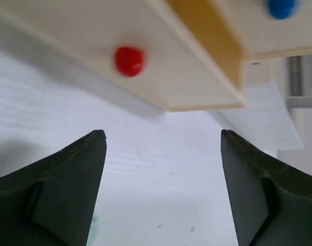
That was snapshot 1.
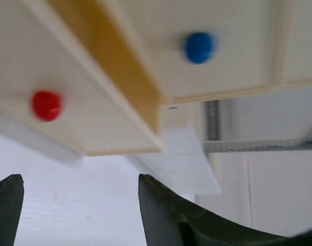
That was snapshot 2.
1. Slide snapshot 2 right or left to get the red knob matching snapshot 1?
right
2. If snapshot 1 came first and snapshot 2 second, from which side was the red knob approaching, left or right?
right
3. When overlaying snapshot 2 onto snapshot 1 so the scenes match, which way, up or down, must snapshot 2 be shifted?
up
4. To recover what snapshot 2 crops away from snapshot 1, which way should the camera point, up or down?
down
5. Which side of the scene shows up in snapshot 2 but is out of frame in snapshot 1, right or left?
right
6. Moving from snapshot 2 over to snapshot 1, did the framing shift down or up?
down
